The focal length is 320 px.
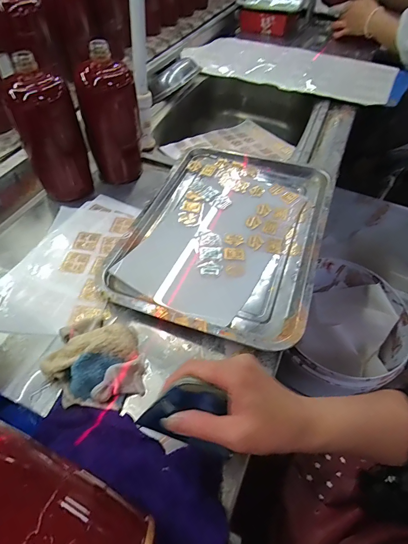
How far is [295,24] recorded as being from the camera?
43.26 inches

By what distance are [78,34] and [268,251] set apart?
23.65 inches

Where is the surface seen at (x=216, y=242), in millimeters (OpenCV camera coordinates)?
(17, -42, 450)

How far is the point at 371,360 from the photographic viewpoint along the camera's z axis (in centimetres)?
79.9

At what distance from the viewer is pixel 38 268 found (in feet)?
1.380

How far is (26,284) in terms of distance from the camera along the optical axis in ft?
1.325

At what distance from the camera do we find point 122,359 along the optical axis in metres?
0.328

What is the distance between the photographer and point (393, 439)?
26.7cm

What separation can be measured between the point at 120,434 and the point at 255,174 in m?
0.439

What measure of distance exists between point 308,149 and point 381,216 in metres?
0.855

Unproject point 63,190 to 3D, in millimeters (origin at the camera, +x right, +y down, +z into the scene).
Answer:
(-221, -128, 511)

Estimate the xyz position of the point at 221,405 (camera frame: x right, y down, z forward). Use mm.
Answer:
(13, 103, 249)

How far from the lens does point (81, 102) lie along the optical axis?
459mm

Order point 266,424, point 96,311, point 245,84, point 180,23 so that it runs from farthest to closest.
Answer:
point 180,23 > point 245,84 > point 96,311 > point 266,424

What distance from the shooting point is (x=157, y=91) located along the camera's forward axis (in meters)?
0.719

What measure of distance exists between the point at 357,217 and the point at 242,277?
1036mm

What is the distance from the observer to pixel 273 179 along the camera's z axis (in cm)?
54.9

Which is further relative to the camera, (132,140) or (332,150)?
(332,150)

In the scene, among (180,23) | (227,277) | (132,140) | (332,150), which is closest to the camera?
(227,277)

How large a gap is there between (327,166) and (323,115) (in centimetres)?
18.5

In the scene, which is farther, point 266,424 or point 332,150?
point 332,150

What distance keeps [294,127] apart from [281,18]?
1.399ft

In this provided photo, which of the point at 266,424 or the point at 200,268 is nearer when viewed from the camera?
the point at 266,424
